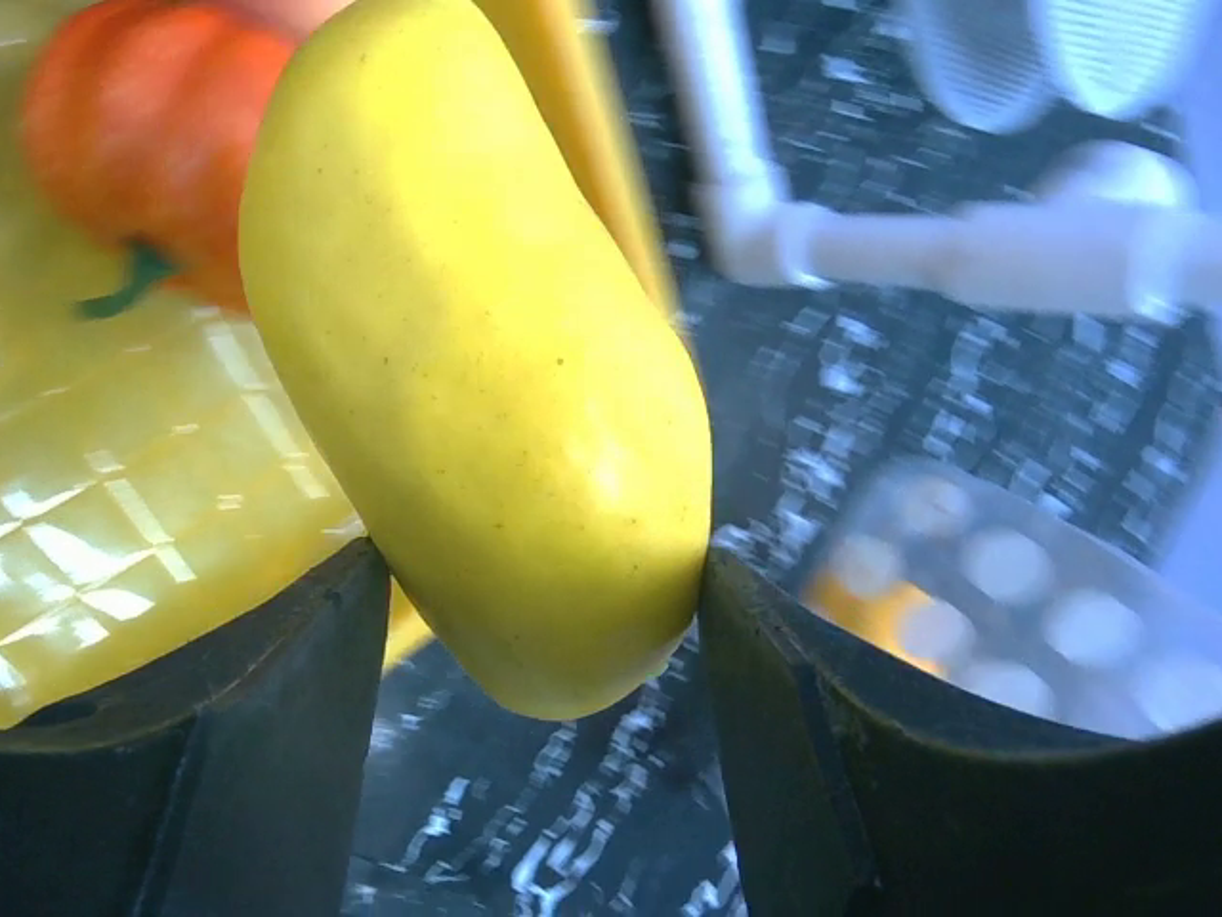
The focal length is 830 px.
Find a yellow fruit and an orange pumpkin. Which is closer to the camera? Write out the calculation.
Yellow fruit: pixel (482, 358), depth ~ 11.0 cm
Orange pumpkin: pixel (155, 71), depth ~ 18.3 cm
Comparison: 11.0 < 18.3
Closer to the camera: yellow fruit
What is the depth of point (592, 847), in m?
0.407
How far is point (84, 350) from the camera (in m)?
0.235
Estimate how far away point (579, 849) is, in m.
0.401
